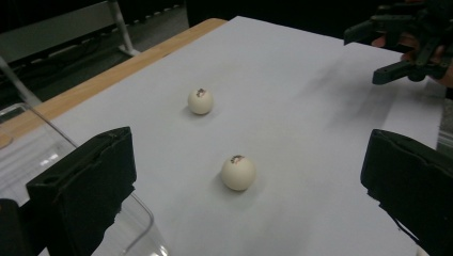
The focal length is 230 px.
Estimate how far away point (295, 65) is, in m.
0.468
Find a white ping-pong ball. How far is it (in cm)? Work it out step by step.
Position in the image: (238, 173)
Edge pixels: (221, 173), (255, 173)
Size in the image = 255 - 221 = 34 px
True size: about 3.9 cm
Depth = focal length * true size / size in the image = 230 * 3.9 / 34 = 26.4 cm
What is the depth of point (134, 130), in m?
0.353
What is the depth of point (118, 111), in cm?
38.6
